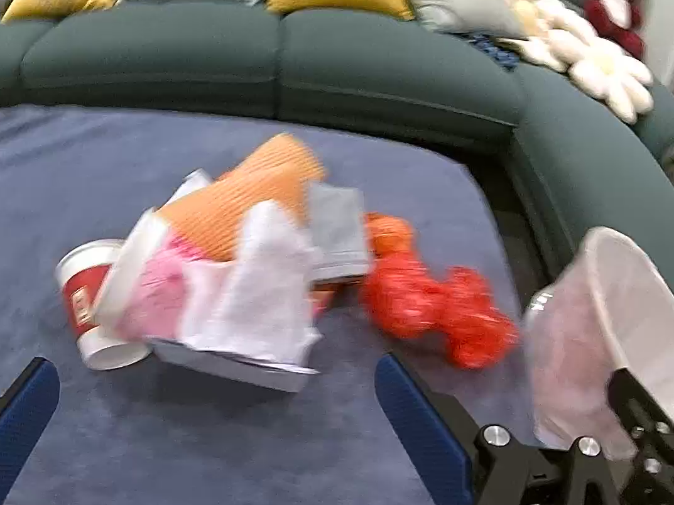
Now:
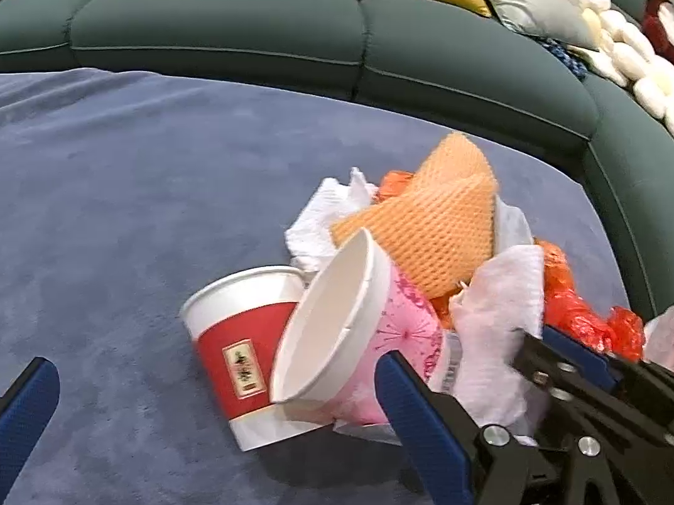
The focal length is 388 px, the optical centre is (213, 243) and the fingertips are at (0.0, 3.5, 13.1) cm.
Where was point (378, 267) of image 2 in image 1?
[148, 231]
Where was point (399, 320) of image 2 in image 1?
[164, 267]
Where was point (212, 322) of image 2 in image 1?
[66, 280]
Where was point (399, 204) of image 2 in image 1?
[206, 190]
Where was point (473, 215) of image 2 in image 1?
[277, 195]
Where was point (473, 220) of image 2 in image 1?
[277, 199]
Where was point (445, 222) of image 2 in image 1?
[245, 201]
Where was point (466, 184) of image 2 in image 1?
[272, 171]
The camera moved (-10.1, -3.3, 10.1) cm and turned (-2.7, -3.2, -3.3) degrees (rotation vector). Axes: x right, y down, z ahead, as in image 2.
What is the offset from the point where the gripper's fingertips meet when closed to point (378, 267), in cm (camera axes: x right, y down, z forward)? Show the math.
Same point in image 1: (148, 231)
Lens distortion: small
With the camera's turn undone = (148, 231) rotated by (2.7, 3.2, 3.3) degrees = (171, 210)
Disparity in x = 171 - 378 = -207 px
Pixels from centre = 171 - 213 = -42 px
Depth = (focal length × move right - pixels from centre × move ahead) / disparity = (388 × (-10.1) - (-42) × 10.1) / (-207) = (-3918.8 - (-424.2)) / (-207) = -3494.6 / (-207) = 16.9 cm
Right of the camera ≈ 7.7 cm
Down from the camera ≈ 1.1 cm
Offset = (right, down, depth) - fingertips = (7.7, 1.1, 16.9) - (0.0, 3.5, 13.1) = (7.7, -2.4, 3.8) cm
Would closing now pinch that exact spot? no
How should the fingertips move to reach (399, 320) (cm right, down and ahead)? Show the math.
Same point in image 1: (164, 267)
Lens distortion: too large to triangulate
Estimated depth ≈ 15.8 cm
Right of the camera ≈ 8.4 cm
Down from the camera ≈ 3.4 cm
Offset = (right, down, depth) - fingertips = (8.4, 3.4, 15.8) - (0.0, 3.5, 13.1) = (8.4, -0.1, 2.7) cm
Would closing now pinch that exact spot? no
